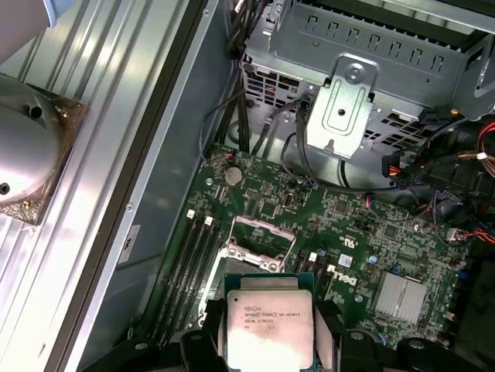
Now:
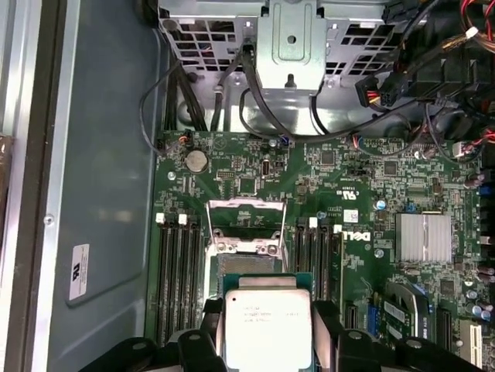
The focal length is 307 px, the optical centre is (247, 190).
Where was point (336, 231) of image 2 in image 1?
[329, 269]
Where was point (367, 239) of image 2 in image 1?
[353, 283]
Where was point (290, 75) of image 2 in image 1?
[331, 140]
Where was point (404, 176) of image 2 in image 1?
[399, 241]
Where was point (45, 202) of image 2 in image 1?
[130, 194]
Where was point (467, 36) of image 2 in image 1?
[477, 157]
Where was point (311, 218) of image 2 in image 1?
[312, 253]
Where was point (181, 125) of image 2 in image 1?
[228, 140]
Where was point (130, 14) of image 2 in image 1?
[220, 51]
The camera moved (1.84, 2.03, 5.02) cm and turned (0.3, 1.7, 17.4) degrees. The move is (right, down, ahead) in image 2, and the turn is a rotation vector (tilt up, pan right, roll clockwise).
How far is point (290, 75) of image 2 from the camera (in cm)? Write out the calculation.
Same point in image 1: (331, 140)
Lens distortion: small
Without the rotation = (331, 140) rotated by (-0.3, -1.7, -17.4) degrees = (303, 121)
Parallax in y = 121 − 75 = 46 px
Pixels from centre = 121 − 190 = -69 px
Depth = (focal length × move down − pixels from centre × move ahead) ÷ parallax = (307 × 2.03 − (-69) × 5.02) ÷ 46 = (623.21 − (-346.38)) ÷ 46 = 969.59 ÷ 46 = 21.1 cm
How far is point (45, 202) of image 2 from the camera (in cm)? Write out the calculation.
Same point in image 1: (130, 194)
Lens distortion: small
Without the rotation = (130, 194) rotated by (-0.3, -1.7, -17.4) degrees = (126, 232)
Parallax in x = 126 − 45 = 81 px
Pixels from centre = 126 − 247 = -121 px
Depth = (focal length × move right − pixels from centre × move ahead) ÷ parallax = (307 × 1.84 − (-121) × 5.02) ÷ 81 = (564.88 − (-607.42)) ÷ 81 = 1172.3 ÷ 81 = 14.5 cm
